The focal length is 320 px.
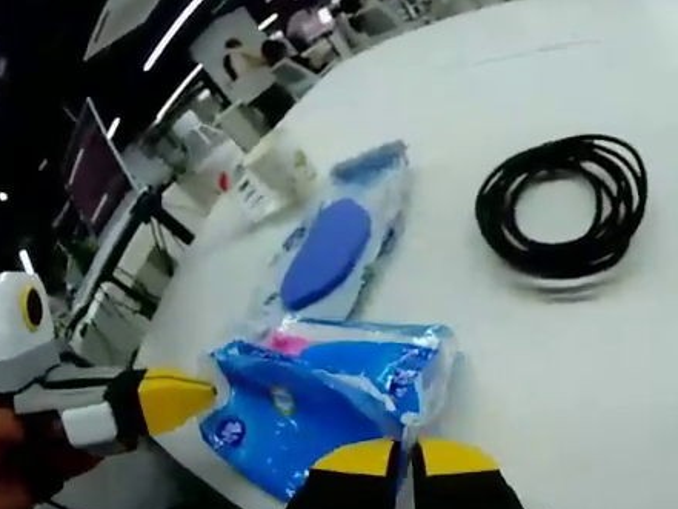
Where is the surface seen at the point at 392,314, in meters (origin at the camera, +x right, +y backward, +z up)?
(0.034, -0.200, -0.038)

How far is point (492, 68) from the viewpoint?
363mm

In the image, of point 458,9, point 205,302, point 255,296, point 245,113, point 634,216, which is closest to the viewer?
point 634,216

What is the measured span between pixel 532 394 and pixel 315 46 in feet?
12.70

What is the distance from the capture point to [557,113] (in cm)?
23.0

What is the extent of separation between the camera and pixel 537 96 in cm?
26.4

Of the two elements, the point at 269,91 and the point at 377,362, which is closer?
the point at 377,362

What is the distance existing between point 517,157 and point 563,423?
0.570ft

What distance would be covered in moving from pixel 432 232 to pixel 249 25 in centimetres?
428.5

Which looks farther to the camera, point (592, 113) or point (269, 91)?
point (269, 91)

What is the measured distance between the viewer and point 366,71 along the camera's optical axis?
0.72 meters

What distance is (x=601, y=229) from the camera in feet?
0.45

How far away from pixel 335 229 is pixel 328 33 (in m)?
3.61

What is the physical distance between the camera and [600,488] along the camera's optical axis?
0.07 metres

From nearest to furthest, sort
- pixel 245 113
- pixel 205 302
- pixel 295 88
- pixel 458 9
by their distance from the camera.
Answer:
1. pixel 205 302
2. pixel 458 9
3. pixel 295 88
4. pixel 245 113

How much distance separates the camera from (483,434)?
0.398 ft

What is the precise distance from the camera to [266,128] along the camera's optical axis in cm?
359.0

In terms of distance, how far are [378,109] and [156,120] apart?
4970 mm

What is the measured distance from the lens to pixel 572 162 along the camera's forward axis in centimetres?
17.3

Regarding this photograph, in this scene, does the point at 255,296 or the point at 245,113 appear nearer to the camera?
the point at 255,296

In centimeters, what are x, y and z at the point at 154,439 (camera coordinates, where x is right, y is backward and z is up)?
(-22.8, -29.1, -20.3)

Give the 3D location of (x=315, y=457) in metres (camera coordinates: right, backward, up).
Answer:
(-0.015, -0.135, -0.096)

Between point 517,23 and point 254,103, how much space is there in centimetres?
319.8
